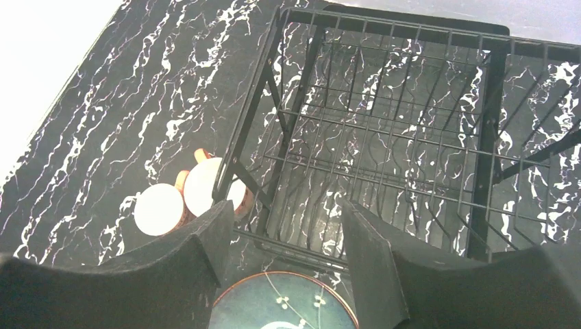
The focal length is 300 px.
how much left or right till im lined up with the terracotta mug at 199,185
0.110 m left

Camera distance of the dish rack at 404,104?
about 0.498 m

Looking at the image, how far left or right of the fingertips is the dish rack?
0.203 m right

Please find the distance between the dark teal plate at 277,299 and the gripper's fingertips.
about 0.286 m

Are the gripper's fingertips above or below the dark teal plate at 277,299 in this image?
above

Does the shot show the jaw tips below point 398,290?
no

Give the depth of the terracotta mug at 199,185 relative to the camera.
about 0.385 m

